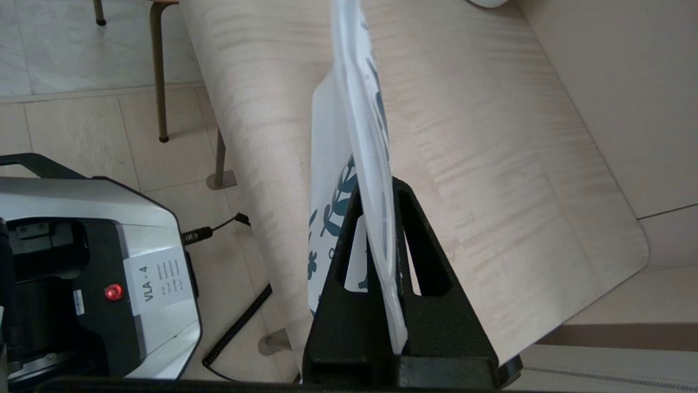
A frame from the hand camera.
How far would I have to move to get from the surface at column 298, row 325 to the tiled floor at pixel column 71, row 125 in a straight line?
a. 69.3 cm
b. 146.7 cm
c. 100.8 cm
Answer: c
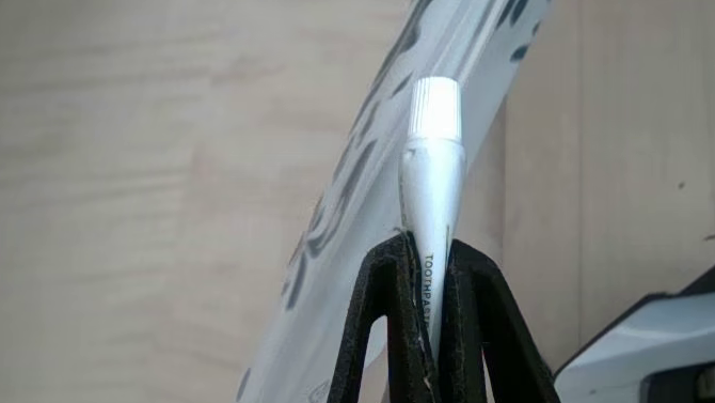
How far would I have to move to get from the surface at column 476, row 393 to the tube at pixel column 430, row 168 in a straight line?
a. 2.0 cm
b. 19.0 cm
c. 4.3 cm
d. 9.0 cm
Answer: c
